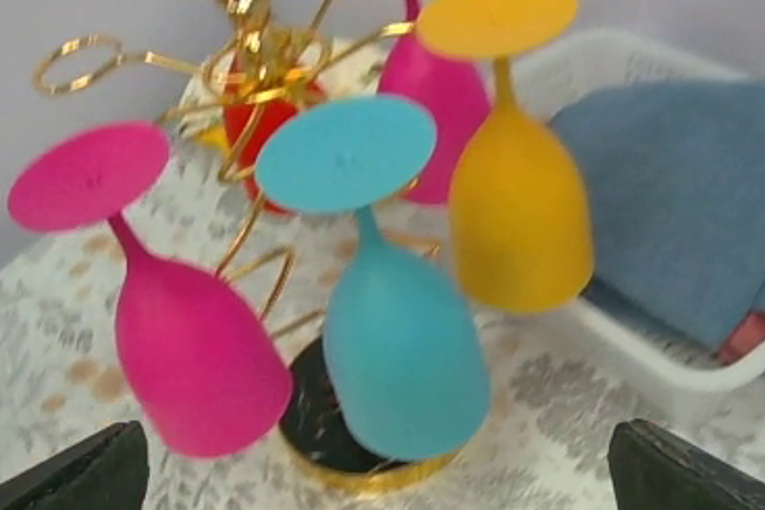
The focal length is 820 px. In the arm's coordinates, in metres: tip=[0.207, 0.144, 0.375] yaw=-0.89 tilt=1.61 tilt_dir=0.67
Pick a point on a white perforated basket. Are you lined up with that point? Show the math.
White perforated basket: at (678, 377)
Where the gripper would land if lowered vertically: below the picture
Error right in the picture ≈ 0.111 m
Error up in the picture ≈ 0.206 m
Picture right, in the arm's axes = (cos(yaw), sin(yaw)) = (cos(-0.89), sin(-0.89)) = (0.629, -0.777)
Picture up, in the arm's axes = (-sin(yaw), cos(yaw)) = (0.777, 0.629)
Move = error right * picture right + error up * picture up = 0.111 * (0.629, -0.777) + 0.206 * (0.777, 0.629) = (0.230, 0.043) m
New position = tip + move = (0.207, 0.144) + (0.230, 0.043) = (0.437, 0.187) m
Distance to move = sqrt(0.230^2 + 0.043^2) = 0.234 m
Lined up (within 0.02 m)? 0.234 >= 0.02, so no
